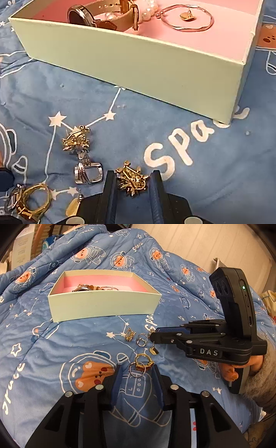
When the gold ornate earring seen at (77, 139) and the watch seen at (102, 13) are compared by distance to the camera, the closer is the gold ornate earring.
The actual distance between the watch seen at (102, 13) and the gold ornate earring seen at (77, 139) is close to 14.5 centimetres.
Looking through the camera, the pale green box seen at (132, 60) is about 14.1 centimetres away.
